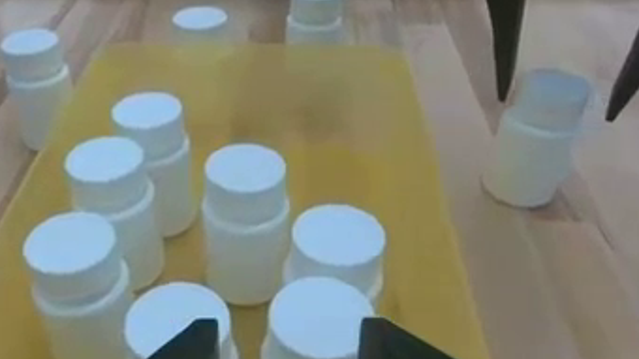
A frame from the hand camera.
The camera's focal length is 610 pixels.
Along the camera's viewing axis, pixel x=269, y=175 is 26.4 cm out.
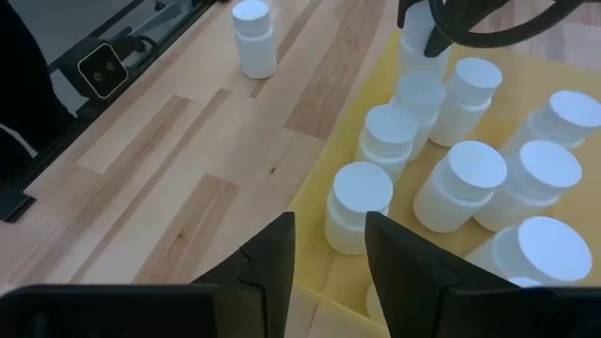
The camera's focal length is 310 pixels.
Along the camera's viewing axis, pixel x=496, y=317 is 4.5 cm out.
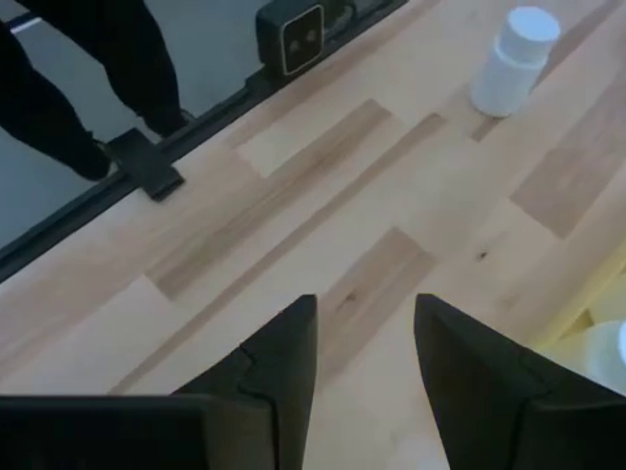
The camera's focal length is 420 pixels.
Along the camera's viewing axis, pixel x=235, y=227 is 27.9 cm out.
